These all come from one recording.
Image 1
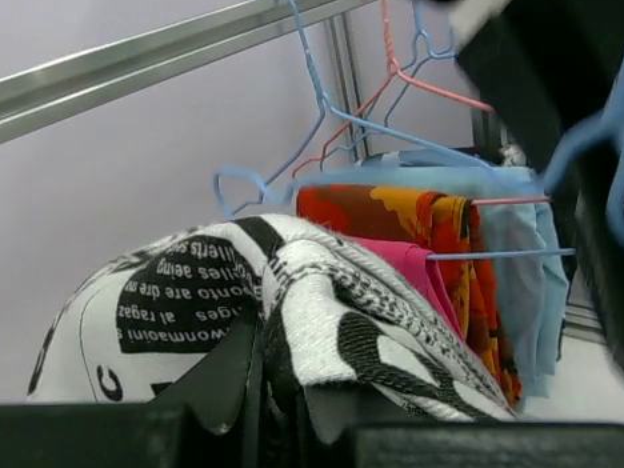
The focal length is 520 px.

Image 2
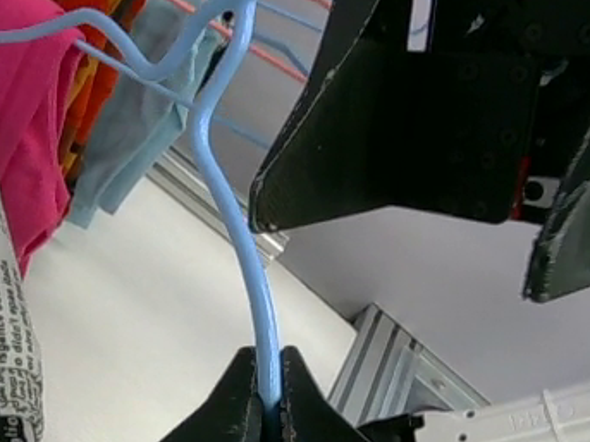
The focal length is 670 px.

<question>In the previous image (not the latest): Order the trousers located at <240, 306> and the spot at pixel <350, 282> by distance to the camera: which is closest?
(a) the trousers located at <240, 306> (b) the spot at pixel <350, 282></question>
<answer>b</answer>
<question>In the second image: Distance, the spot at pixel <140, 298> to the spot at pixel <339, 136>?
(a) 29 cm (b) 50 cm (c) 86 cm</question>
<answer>b</answer>
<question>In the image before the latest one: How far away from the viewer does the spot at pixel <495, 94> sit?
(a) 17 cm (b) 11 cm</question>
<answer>a</answer>
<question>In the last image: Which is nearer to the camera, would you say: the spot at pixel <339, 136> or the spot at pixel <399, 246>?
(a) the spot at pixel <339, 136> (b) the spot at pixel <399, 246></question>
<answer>a</answer>
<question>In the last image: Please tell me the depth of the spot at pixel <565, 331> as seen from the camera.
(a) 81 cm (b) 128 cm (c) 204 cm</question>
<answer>a</answer>
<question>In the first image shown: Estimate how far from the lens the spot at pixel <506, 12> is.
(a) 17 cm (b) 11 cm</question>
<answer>a</answer>
